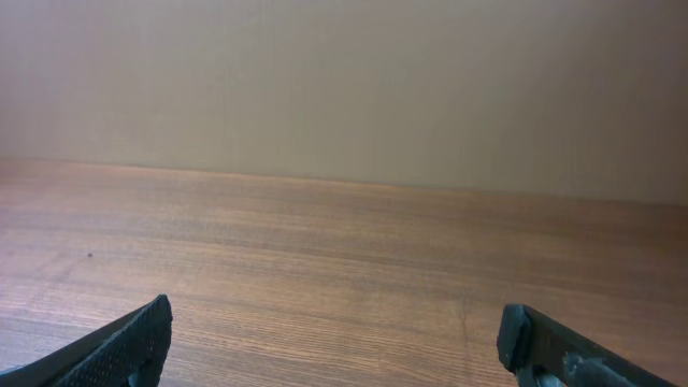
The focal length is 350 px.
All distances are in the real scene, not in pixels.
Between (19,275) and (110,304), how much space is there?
5.39 inches

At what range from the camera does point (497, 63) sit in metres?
0.52

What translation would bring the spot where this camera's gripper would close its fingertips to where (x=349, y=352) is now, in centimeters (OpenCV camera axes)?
(0.8, 10.6, 21.1)

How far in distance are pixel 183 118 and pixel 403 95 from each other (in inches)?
15.82

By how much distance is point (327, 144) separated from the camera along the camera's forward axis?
61.9 cm

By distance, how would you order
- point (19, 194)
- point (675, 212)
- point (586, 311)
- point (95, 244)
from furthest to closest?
point (19, 194) > point (675, 212) > point (95, 244) > point (586, 311)

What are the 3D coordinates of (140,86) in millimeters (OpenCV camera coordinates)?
(-365, -193, 630)

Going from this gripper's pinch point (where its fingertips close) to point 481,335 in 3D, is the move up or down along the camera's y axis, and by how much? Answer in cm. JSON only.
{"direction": "down", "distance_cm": 9.9}

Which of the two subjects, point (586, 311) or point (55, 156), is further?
point (55, 156)

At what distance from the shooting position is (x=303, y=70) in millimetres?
572

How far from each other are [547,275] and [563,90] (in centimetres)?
29.3

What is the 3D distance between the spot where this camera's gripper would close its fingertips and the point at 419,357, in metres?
0.24

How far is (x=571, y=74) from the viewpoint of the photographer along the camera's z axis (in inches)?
20.08

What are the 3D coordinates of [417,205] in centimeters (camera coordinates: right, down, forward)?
(12.3, 2.2, 55.7)

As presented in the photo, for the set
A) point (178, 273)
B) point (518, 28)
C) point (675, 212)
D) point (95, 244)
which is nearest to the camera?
point (178, 273)

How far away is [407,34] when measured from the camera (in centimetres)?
52.4

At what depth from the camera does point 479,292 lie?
1.227 ft

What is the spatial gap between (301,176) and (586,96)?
47.7 cm

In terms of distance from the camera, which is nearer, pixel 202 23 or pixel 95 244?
pixel 95 244

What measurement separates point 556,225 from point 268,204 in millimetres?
433

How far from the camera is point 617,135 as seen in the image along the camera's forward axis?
0.53m

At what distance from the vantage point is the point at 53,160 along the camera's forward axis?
72.5 centimetres

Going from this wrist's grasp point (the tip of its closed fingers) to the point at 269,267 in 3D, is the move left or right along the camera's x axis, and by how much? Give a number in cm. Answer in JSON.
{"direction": "left", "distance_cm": 8.4}

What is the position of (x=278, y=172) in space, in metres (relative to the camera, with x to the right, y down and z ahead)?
(-0.116, -0.037, 0.659)

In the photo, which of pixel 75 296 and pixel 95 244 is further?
pixel 95 244

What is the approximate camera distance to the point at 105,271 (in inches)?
15.74

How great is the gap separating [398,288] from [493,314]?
98 mm
